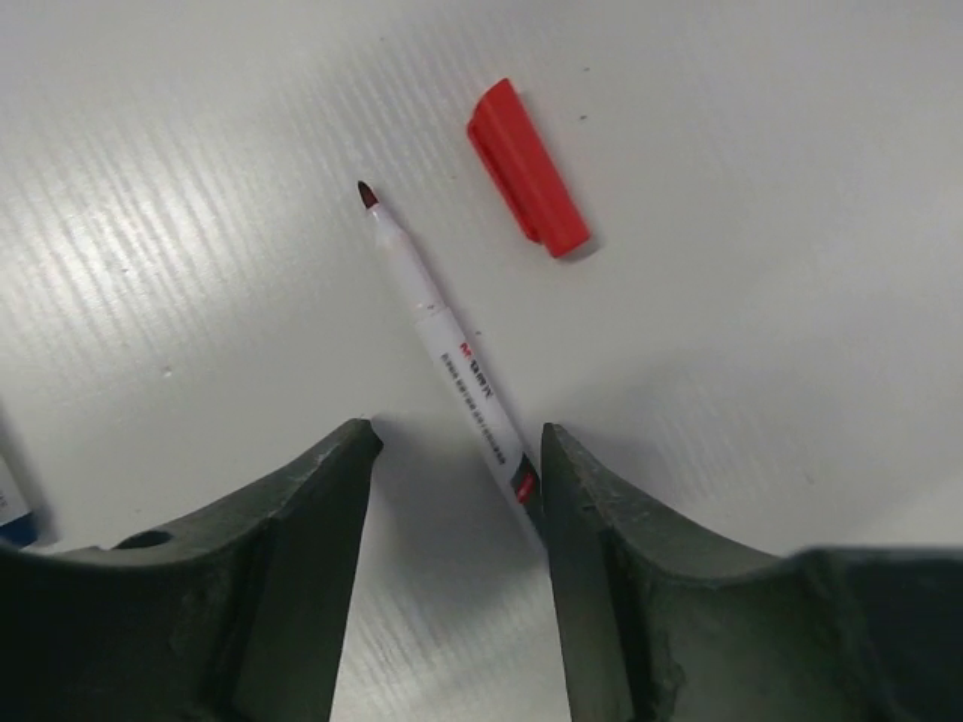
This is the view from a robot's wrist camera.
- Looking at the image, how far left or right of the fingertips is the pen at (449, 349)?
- 1 centimetre to the left
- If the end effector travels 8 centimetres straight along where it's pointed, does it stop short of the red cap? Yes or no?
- no
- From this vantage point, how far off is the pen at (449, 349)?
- 15 centimetres
